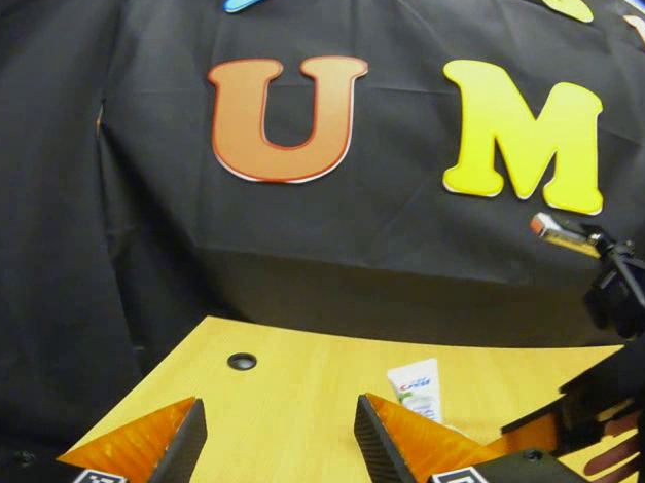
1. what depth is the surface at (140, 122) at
about 0.529 m
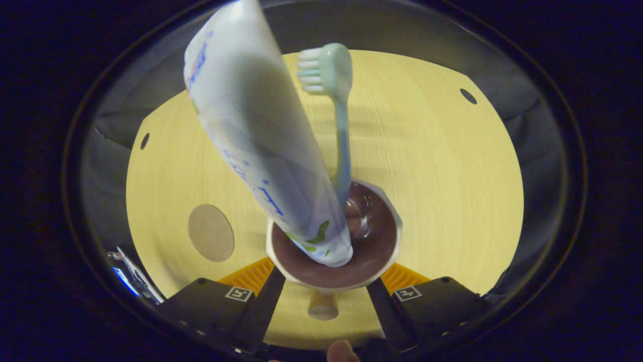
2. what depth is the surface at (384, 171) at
about 0.193 m
